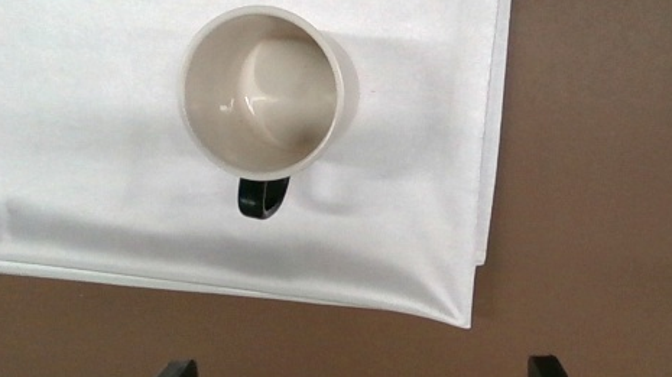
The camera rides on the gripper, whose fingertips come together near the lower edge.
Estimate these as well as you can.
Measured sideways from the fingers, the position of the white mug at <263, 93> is eight centimetres to the left.
